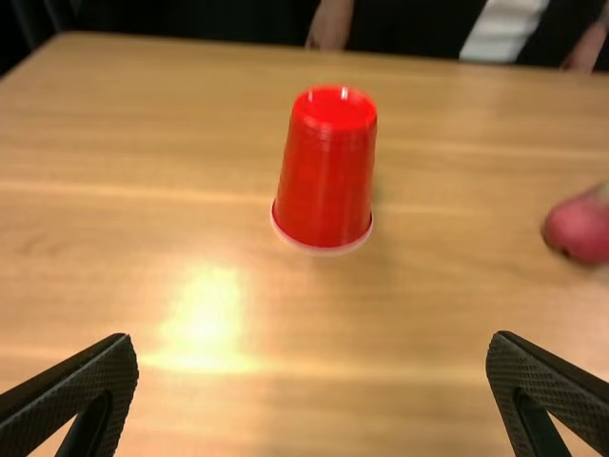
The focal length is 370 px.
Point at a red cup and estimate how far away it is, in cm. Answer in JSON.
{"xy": [322, 205], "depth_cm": 29.4}
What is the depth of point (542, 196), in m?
0.394
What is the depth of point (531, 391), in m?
0.067
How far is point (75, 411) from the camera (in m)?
0.061
